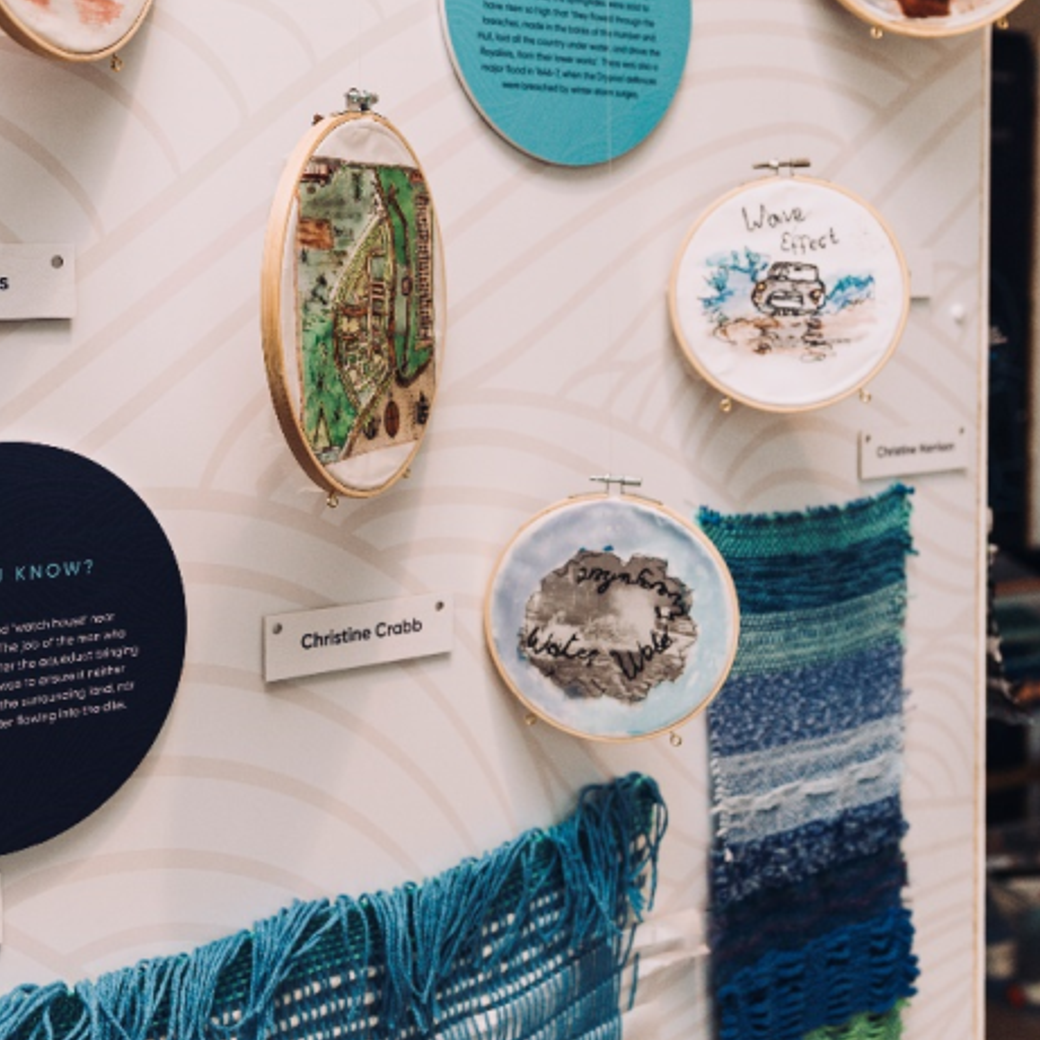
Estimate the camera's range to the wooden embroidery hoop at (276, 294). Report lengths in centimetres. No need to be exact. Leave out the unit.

72

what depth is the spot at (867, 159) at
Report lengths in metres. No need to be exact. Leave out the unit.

1.05

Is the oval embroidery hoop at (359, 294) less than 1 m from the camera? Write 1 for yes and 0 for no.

1

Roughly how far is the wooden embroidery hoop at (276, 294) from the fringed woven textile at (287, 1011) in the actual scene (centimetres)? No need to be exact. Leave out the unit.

38

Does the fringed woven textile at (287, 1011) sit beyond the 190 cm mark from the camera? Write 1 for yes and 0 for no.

0

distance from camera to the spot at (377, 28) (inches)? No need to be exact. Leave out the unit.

34

